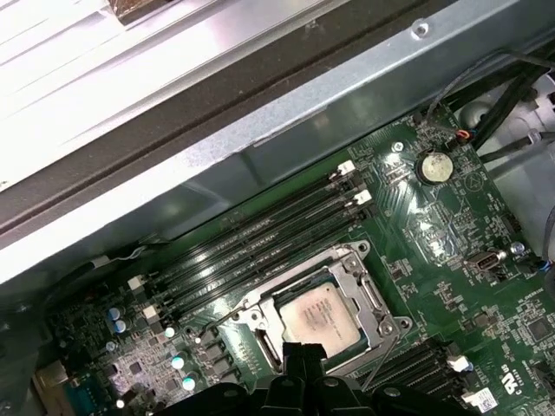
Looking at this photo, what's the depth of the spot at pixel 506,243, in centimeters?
22.1 cm
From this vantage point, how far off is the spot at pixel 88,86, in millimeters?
255 mm
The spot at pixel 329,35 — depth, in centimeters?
7.7 cm
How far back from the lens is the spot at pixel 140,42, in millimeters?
256 mm
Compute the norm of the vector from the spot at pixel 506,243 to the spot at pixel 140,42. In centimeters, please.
29.4 cm
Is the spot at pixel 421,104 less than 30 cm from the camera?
yes
